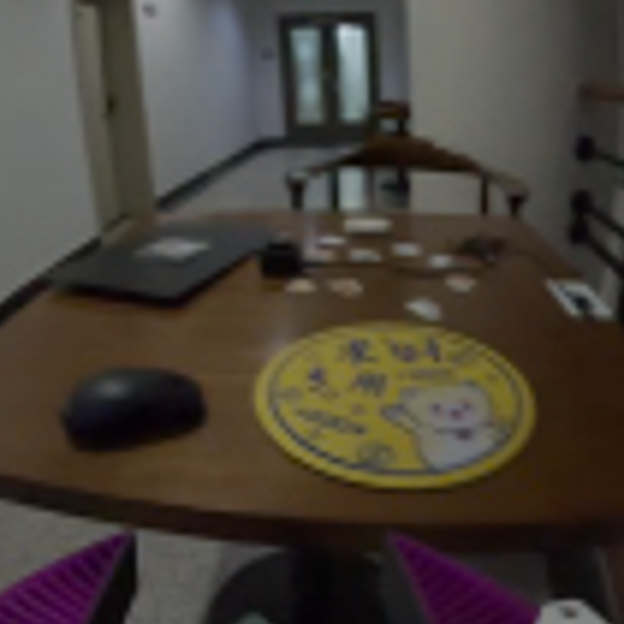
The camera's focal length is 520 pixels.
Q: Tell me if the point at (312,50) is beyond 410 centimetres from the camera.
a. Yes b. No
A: a.
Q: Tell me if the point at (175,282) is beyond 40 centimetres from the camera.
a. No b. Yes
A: b.
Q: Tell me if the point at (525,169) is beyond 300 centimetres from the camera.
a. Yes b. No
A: b.
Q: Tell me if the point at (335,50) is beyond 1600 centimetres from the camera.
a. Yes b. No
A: b.
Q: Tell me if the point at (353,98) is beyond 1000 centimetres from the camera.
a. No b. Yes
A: a.
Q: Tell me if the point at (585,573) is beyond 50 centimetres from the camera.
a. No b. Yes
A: b.
